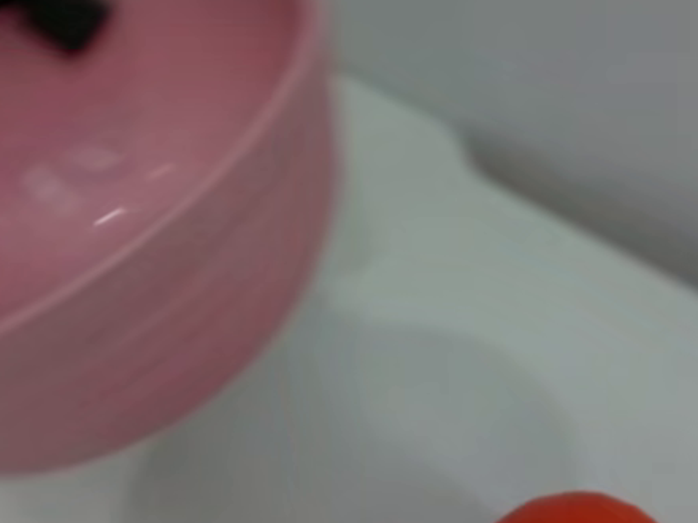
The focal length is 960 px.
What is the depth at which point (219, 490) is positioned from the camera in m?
0.36

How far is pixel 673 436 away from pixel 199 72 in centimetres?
21.7

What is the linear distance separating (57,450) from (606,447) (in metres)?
0.22

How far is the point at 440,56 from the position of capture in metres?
0.50

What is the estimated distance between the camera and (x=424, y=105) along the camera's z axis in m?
0.53

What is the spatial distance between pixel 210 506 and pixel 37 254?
0.12 m

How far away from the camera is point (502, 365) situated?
1.290 ft

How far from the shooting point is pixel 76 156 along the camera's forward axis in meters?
0.30

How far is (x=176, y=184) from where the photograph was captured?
30.1 cm

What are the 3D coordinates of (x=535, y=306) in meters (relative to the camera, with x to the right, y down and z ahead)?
(0.081, 0.020, 0.418)

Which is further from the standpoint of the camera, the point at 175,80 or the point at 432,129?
the point at 432,129

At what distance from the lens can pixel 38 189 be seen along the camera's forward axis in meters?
0.30

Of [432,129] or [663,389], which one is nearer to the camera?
[663,389]

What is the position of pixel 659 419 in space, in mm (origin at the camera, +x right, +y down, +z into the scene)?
(118, 60, 366)

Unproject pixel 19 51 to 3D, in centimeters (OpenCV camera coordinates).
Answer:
(-9.8, -6.3, 29.0)

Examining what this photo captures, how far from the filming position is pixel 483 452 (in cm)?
36.0

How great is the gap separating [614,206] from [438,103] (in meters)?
0.12

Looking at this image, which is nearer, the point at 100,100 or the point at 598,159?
the point at 100,100

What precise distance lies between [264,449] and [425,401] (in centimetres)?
6.6

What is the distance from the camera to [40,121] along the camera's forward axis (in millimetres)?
300

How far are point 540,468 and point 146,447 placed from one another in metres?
0.15
